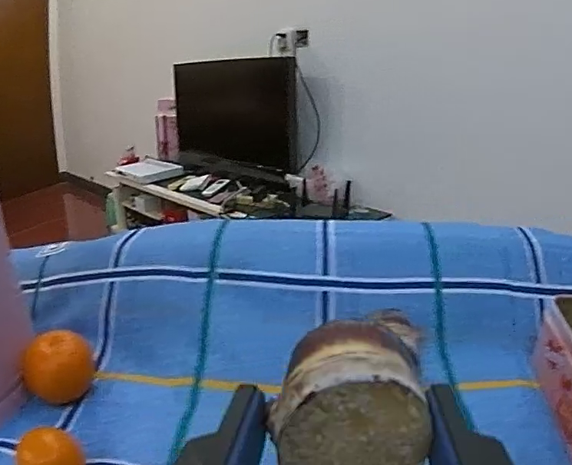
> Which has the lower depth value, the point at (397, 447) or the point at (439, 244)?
the point at (397, 447)
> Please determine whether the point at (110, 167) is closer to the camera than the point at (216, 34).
no
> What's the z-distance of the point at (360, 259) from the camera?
32.6 centimeters
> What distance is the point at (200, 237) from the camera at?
34.6 centimeters
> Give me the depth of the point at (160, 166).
225.1 centimeters
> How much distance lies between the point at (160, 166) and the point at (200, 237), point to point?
201.3 centimeters
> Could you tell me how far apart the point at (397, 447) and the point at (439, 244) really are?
25.3 centimeters
